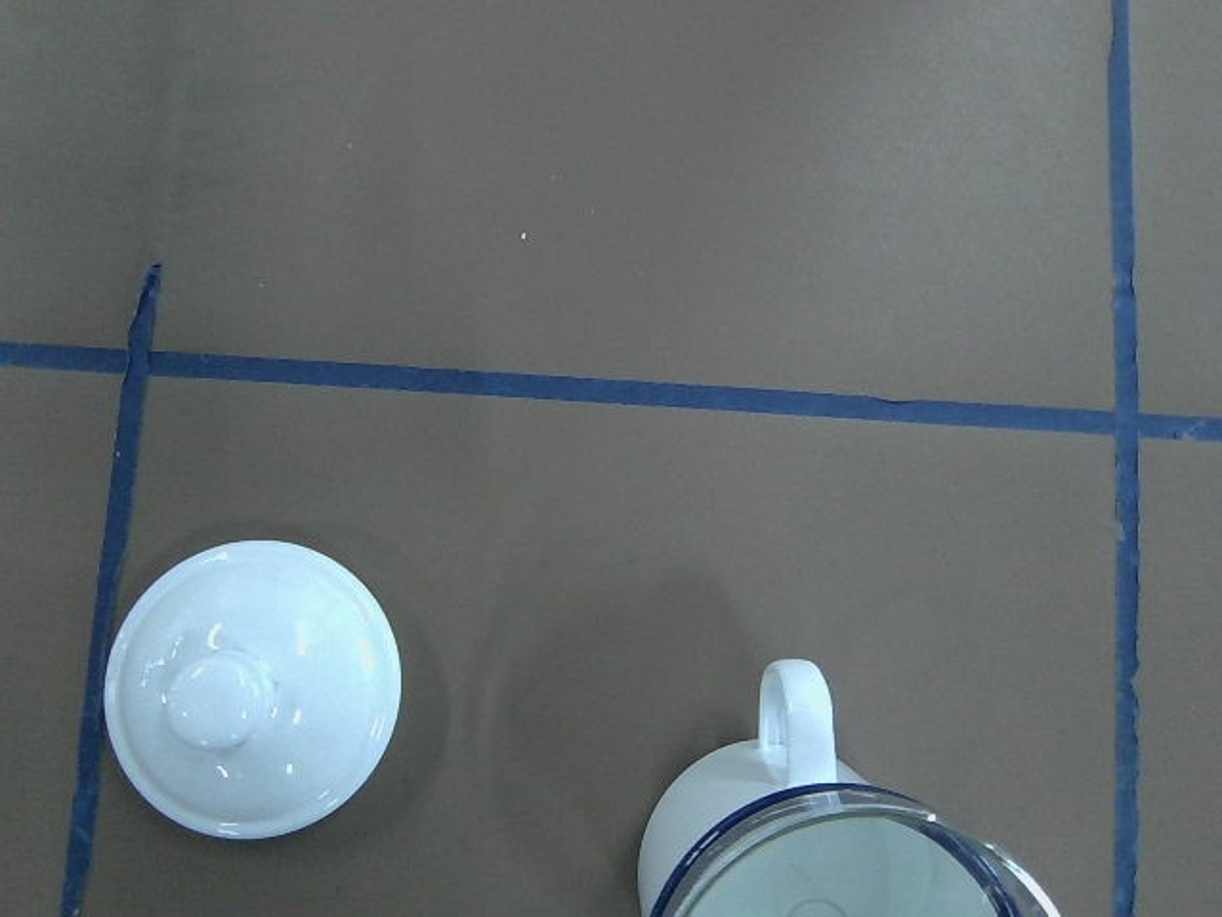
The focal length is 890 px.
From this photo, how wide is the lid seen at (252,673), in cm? 10.6 cm
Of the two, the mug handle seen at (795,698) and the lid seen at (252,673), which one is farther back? the lid
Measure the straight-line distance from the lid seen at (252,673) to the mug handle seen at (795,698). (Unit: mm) 191 mm
